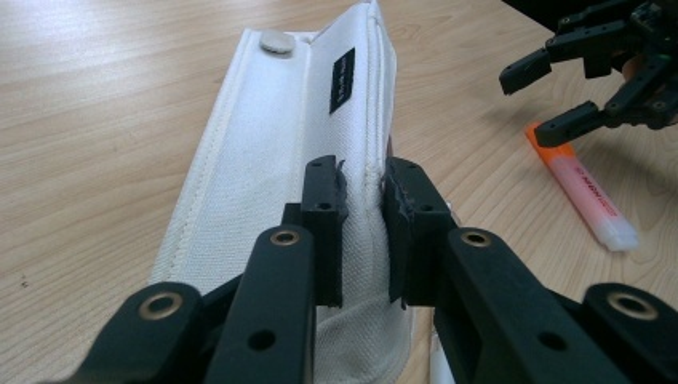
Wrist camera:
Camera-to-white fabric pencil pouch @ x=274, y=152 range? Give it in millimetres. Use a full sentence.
Measured from the camera, the white fabric pencil pouch @ x=274, y=152 is 204 mm away.
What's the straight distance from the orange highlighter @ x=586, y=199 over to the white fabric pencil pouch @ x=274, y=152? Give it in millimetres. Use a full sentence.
A straight line from the orange highlighter @ x=586, y=199 to the white fabric pencil pouch @ x=274, y=152 would be 230 mm long.
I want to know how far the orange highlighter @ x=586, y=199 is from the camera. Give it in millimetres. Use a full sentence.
The distance from the camera to the orange highlighter @ x=586, y=199 comes out to 256 mm.
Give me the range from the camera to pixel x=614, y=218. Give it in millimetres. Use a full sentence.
The photo places pixel x=614, y=218 at a depth of 244 mm.
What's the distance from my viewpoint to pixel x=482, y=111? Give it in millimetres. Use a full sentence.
The distance from the camera to pixel x=482, y=111 comes out to 313 mm.
